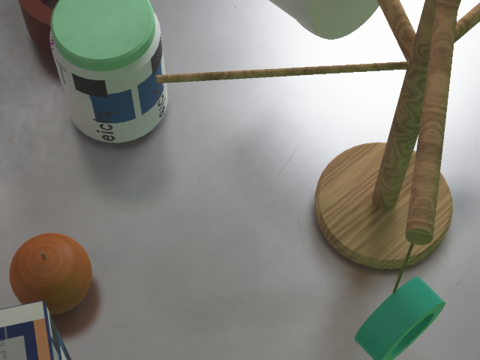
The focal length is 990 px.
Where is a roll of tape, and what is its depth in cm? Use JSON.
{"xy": [400, 320], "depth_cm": 50.6}
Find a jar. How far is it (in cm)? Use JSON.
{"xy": [109, 66], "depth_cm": 74.2}
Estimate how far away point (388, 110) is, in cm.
85.7
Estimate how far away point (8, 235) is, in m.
0.800
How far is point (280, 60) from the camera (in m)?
0.882
